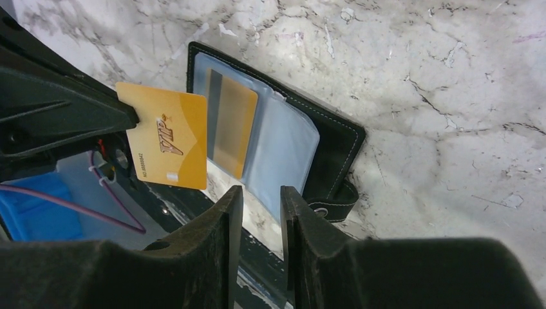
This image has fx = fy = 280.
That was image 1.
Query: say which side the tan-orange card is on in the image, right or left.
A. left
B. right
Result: A
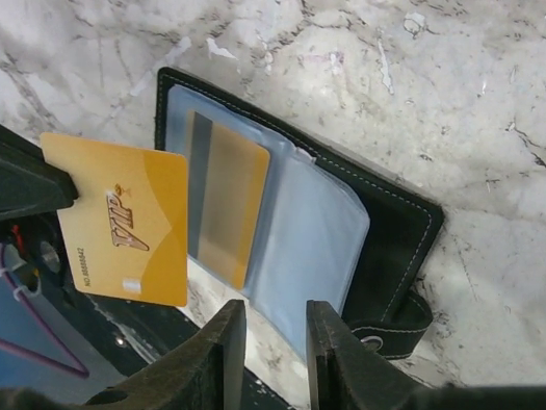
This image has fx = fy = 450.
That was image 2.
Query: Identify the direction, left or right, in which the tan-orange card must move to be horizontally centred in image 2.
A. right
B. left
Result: A
